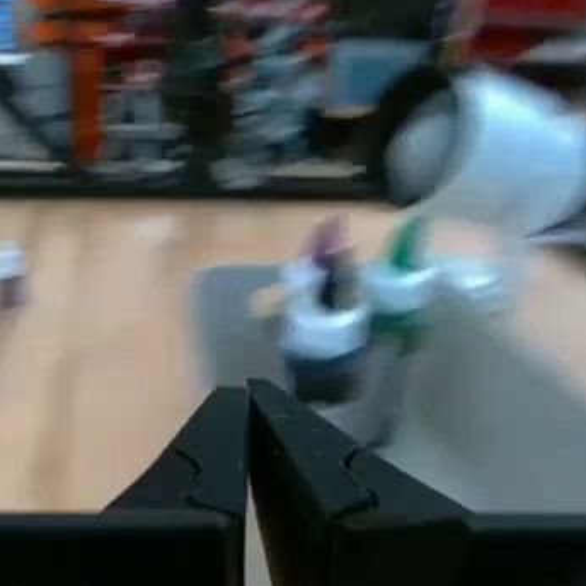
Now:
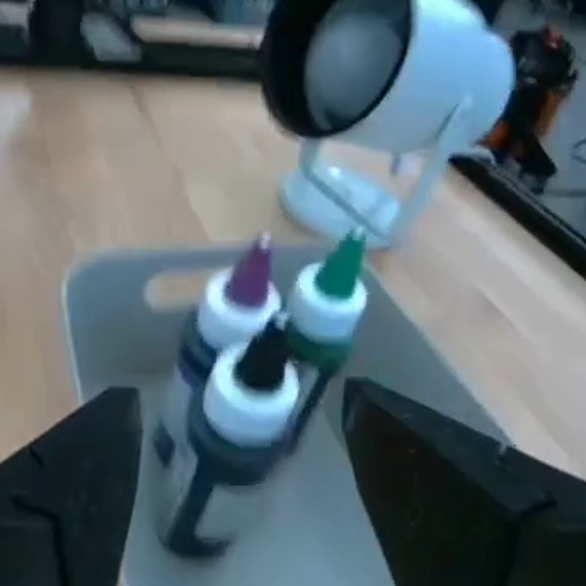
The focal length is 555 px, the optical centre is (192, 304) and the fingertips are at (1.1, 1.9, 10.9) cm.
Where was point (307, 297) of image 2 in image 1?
[381, 275]
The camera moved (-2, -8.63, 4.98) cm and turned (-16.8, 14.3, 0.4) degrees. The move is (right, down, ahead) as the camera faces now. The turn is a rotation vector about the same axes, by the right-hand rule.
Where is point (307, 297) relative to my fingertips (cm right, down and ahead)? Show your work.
Same point in image 1: (381, 275)
Lens distortion: small
Corrected for the turn = (381, 275) rotated by (16.8, -14.3, -0.4) degrees = (241, 109)
Shift in y = 109 − 297 = -188 px
Pixels from centre = 109 − 304 = -195 px
Depth = (focal length × move down − pixels from centre × move ahead) / shift = (555 × (-8.63) − (-195) × 4.98) / (-188) = (-4789.65 − (-971.1)) / (-188) = -3818.55 / (-188) = 20.3 cm
Right of the camera = (x − centre x) × depth / focal length = (307 − 192) × 20.3 / 555 = 4.2 cm
Down from the camera = (y − centre y) × depth / focal length = (297 − 304) × 20.3 / 555 = -0.3 cm
From the fingertips = (right, down, depth) − fingertips = (4.2, -0.3, 20.3) − (1.1, 1.9, 10.9) = (3.1, -2.2, 9.4) cm
Would closing now pinch that exact spot? no
